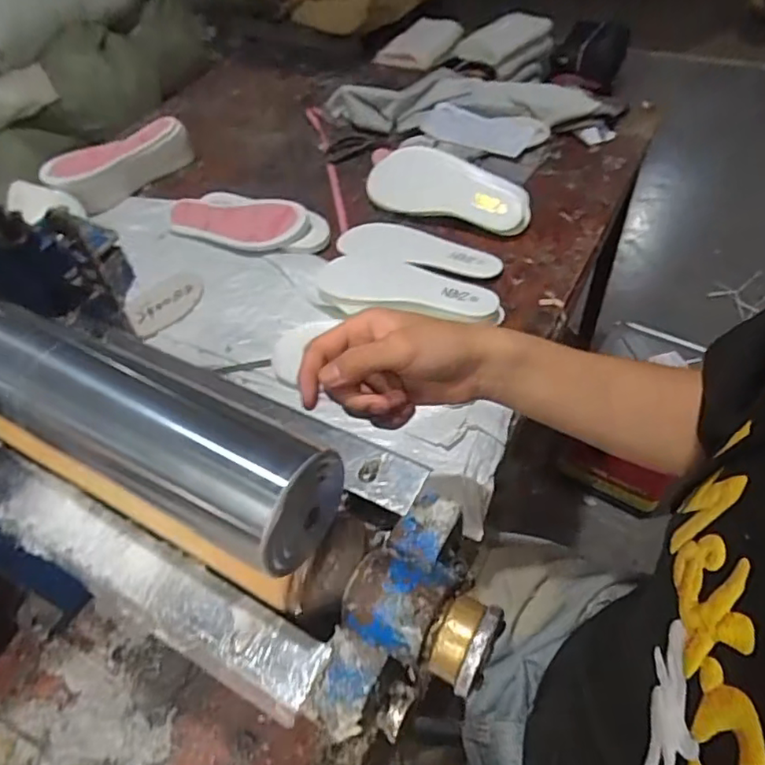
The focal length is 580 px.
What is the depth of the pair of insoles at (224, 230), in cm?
85.8
